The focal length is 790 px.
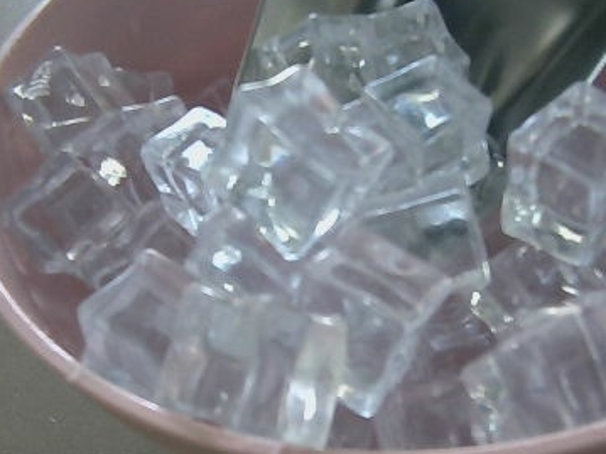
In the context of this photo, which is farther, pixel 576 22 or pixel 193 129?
pixel 193 129

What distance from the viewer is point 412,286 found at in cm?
15.6

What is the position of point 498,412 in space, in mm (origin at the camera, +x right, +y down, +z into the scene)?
(36, 34, 141)

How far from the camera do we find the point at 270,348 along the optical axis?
0.474 feet

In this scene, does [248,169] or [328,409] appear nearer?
[328,409]

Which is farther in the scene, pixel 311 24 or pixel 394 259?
pixel 311 24

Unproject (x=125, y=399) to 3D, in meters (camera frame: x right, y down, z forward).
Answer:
(-0.029, 0.028, 0.126)

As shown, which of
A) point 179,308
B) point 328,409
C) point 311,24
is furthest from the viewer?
point 311,24

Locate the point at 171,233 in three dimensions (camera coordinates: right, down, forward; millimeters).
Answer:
(-33, 2, 195)

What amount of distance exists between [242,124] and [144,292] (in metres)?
0.052

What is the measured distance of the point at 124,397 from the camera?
127 mm

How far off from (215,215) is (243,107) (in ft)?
0.104

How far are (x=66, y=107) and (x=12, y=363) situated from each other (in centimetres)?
9.5

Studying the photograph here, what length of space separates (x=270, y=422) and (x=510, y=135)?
0.092m

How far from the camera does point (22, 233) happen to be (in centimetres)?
18.6

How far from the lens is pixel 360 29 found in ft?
0.667

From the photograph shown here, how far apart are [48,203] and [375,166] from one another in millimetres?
81

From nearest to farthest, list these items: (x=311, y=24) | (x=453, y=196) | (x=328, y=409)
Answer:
(x=328, y=409) < (x=453, y=196) < (x=311, y=24)

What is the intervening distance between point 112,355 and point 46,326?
0.030 meters

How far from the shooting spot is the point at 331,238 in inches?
6.53

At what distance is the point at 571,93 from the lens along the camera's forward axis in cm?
18.2

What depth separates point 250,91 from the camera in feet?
0.640

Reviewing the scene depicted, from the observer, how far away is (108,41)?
226 mm
